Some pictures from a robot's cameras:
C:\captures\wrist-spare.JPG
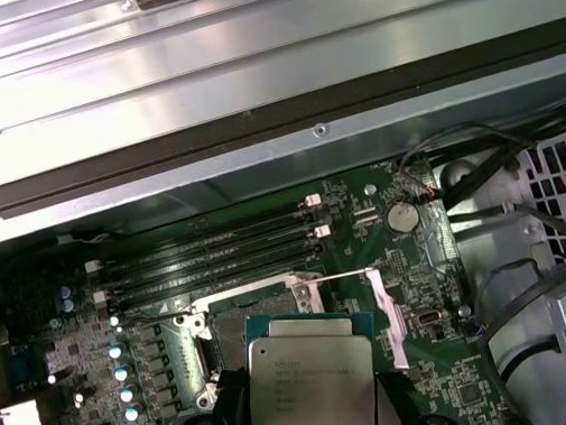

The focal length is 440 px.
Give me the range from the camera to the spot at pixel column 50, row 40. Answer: approximately 32.2 cm
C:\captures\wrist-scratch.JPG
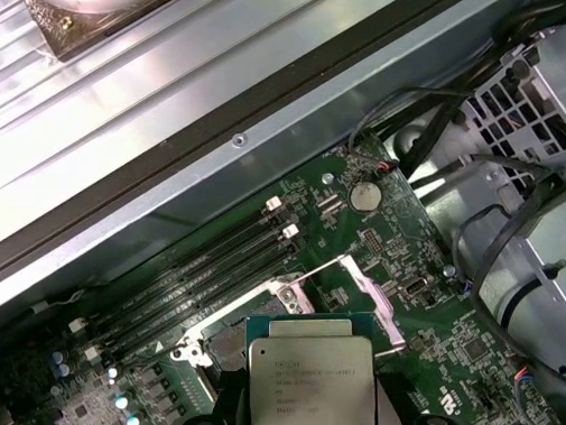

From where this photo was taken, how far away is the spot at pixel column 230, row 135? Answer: approximately 15.3 cm
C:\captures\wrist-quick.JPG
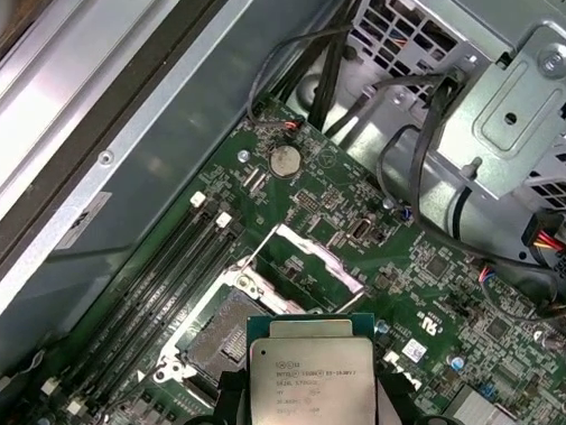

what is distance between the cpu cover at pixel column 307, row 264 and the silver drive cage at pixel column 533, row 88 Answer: approximately 16.2 cm
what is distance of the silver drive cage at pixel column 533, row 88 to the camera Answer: approximately 21.5 cm
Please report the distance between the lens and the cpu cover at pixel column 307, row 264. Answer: approximately 29.3 cm
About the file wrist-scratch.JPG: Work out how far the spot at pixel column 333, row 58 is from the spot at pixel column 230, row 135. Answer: approximately 4.4 cm
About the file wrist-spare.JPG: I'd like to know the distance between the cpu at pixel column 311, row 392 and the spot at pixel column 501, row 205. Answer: approximately 22.6 cm
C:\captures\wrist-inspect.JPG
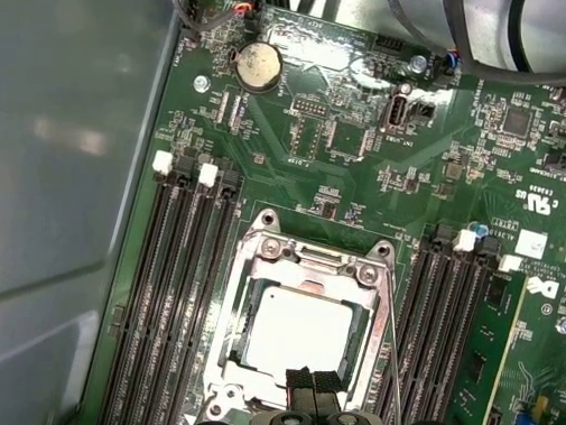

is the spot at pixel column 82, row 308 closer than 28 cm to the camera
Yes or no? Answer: yes
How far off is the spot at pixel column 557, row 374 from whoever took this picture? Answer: approximately 20.6 cm
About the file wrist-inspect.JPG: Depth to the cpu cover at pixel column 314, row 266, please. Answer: approximately 20.1 cm
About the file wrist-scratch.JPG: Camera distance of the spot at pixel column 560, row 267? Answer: approximately 21.0 cm
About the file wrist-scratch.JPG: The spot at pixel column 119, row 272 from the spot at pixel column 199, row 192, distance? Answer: approximately 11.9 cm
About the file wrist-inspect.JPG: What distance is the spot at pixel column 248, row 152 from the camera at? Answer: approximately 20.7 cm
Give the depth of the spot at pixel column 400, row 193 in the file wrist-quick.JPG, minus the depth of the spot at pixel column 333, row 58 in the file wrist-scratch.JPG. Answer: 14.8 cm
